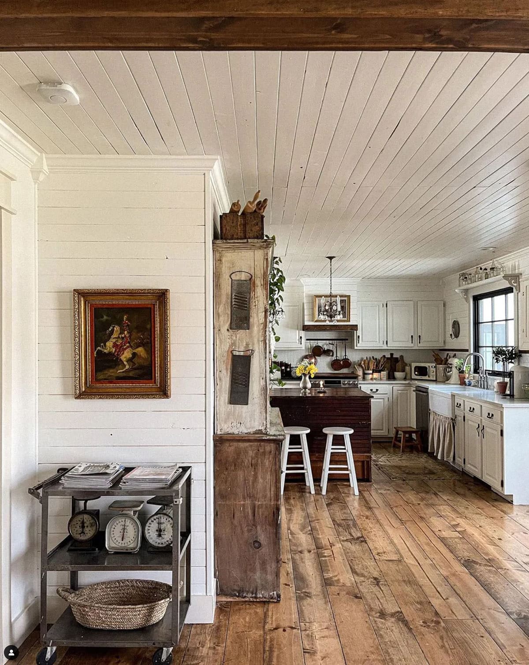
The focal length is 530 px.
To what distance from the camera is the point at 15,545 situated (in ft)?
8.85

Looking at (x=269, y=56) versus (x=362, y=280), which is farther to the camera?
(x=362, y=280)

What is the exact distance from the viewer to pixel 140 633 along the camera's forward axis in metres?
2.52

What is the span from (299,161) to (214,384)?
1.37 meters

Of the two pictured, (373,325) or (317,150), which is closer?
(317,150)

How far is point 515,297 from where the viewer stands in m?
5.81

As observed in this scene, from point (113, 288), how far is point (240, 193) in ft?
3.93

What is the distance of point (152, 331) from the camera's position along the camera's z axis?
9.69 ft

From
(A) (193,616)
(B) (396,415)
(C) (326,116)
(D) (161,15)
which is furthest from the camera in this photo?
(B) (396,415)

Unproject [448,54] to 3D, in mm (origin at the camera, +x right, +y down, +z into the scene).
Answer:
(656, -995, 1880)

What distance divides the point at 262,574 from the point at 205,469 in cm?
75

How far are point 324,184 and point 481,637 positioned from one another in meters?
2.70

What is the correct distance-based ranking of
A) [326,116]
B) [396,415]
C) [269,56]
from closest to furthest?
[269,56] → [326,116] → [396,415]

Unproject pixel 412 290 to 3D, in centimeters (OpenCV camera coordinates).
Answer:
(235, -67, 834)

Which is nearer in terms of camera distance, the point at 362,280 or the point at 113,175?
the point at 113,175

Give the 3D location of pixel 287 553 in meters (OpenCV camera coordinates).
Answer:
(0.17, 1.61, 3.83)

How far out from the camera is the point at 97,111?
7.54 feet

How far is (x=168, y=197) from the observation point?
2.98 meters

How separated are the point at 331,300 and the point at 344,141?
5.44m

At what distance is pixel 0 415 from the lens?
2.59 m

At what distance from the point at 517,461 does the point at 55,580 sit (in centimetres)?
402

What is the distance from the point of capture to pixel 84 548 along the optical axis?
269cm

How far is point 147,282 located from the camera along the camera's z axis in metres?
2.98
